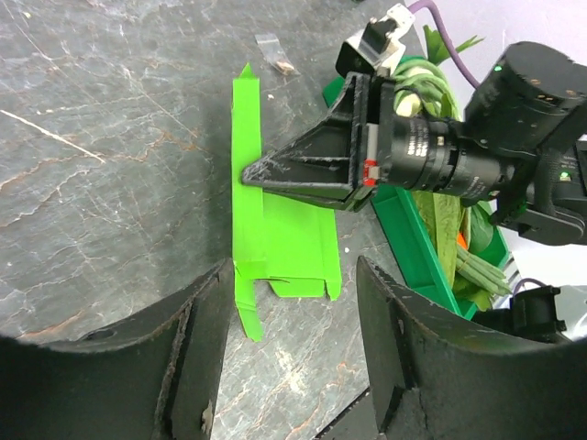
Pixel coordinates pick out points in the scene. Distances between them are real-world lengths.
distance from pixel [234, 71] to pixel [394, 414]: 38.3 centimetres
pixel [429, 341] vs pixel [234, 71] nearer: pixel [429, 341]
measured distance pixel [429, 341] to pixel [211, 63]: 37.9 centimetres
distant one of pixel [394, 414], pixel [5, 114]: pixel [5, 114]
